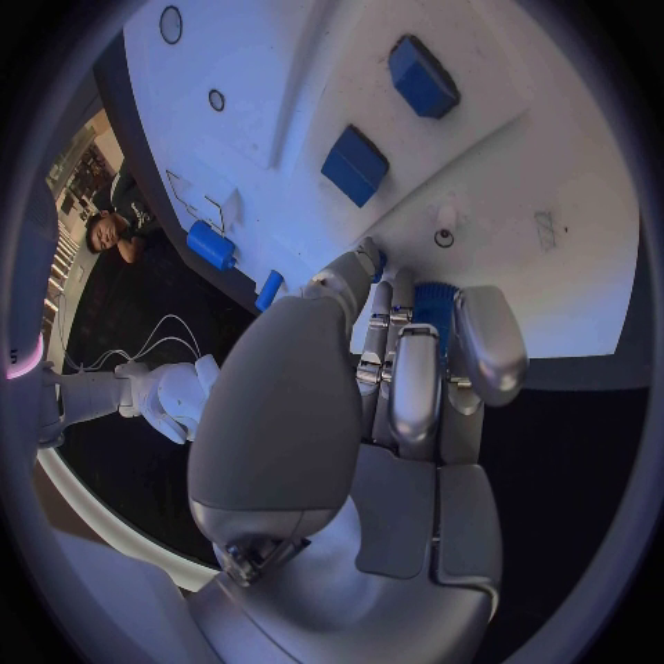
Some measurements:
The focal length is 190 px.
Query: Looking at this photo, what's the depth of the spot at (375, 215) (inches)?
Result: Depth: 4 in.
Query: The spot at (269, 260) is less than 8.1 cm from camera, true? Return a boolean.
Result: False
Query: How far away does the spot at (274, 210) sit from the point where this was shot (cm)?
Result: Estimated at 13 cm.
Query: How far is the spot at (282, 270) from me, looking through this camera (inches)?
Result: Close to 8 in.
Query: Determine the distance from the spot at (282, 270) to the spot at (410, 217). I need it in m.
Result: Just about 0.15 m.
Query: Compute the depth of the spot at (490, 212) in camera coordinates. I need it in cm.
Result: The depth is 6 cm.
